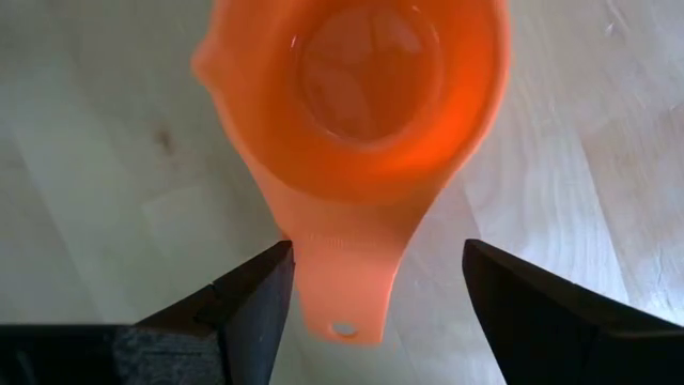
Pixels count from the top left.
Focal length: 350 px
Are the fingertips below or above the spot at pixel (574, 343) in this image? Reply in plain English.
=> The fingertips appear above the spot at pixel (574, 343) in the image.
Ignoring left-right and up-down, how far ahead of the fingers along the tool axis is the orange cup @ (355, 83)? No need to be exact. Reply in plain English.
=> The forward offset of the orange cup @ (355, 83) from the gripper's fingertips along the tool axis is 3 cm.
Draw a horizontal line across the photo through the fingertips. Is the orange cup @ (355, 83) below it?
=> No.
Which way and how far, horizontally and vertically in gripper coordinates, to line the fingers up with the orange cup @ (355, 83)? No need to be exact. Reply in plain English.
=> To line the gripper up with the orange cup @ (355, 83) in its own frame, it should move 1 cm left and 5 cm up.
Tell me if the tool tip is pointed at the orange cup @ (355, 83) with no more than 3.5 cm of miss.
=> No.
